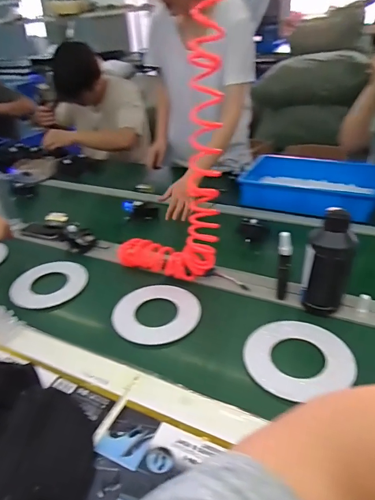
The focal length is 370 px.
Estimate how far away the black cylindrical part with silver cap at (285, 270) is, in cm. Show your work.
Edge pixels: (285, 231), (283, 300)
Actual span ≈ 15.1 cm
Span in the image = √((285 − 283)² + (300 − 231)²) = 69 px
Distance from the camera = focal length × actual span / span in the image = 370 × 15.1 / 69 = 81.0 cm
